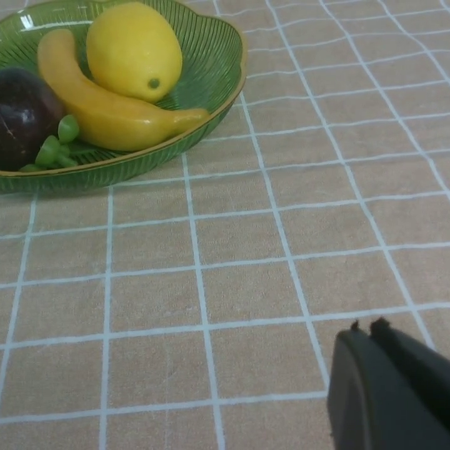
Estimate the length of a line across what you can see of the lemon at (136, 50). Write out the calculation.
True span ≈ 6.7 cm
Opposite edges: (86, 37), (182, 62)
Apparent span = √((182 − 86)² + (62 − 37)²) = 99 px
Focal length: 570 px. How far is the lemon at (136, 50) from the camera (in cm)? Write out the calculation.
Distance from the camera = focal length × true span / apparent span = 570 × 6.7 / 99 = 38.6 cm
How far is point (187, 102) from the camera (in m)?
0.412
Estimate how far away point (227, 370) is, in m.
0.252
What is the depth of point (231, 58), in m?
0.390
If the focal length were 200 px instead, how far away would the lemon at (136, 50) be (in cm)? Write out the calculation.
Distance from the camera = focal length × true span / apparent span = 200 × 6.7 / 99 = 13.5 cm
